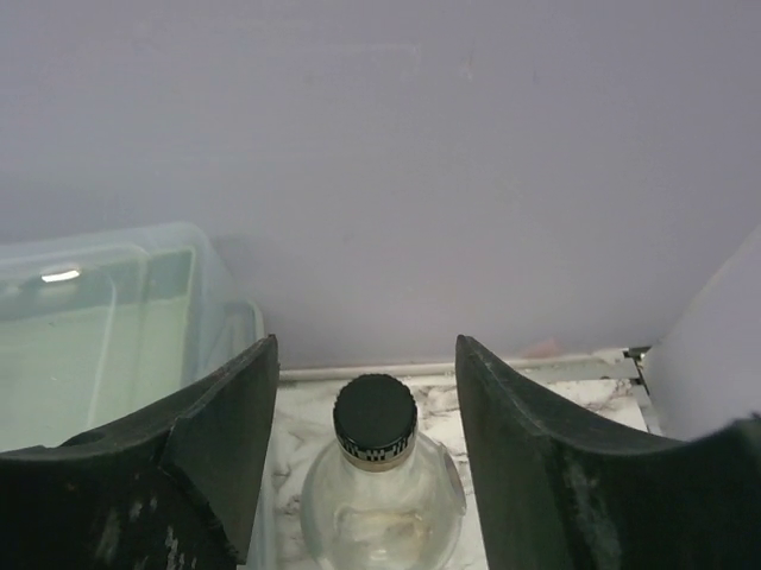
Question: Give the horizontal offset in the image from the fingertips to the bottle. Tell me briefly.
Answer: Should be 5 mm to the right.

